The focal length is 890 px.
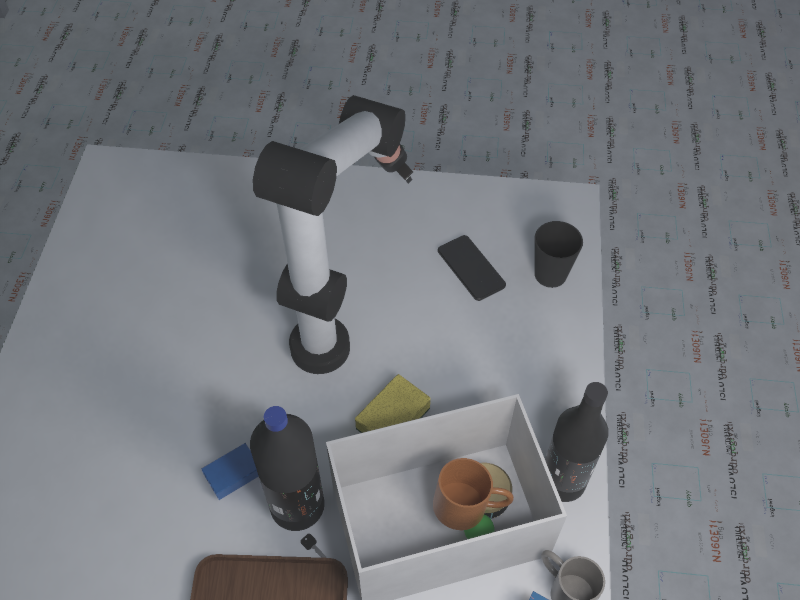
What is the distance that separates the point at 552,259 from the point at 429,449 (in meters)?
0.42

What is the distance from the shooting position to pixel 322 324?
1.48 meters

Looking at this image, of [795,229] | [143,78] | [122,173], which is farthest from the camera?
[143,78]

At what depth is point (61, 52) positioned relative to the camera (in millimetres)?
3161

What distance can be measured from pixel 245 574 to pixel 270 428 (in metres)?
0.32

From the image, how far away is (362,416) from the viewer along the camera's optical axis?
1.48 metres

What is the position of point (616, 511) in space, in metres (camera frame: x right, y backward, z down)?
(0.534, -2.206, 0.522)

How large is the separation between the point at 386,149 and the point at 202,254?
473 millimetres

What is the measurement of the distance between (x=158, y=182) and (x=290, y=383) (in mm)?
557

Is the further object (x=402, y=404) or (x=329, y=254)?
(x=329, y=254)

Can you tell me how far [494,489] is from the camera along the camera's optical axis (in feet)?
4.37

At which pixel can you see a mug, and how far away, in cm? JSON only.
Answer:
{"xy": [466, 491], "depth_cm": 139.5}

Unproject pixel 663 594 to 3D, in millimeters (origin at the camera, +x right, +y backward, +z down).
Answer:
(617, -2091, 689)

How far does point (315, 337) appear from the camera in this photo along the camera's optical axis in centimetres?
150.9

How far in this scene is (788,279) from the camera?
8.545ft

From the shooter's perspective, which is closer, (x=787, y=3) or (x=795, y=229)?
(x=795, y=229)

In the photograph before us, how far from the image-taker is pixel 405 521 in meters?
1.42

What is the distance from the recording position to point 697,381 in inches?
94.99
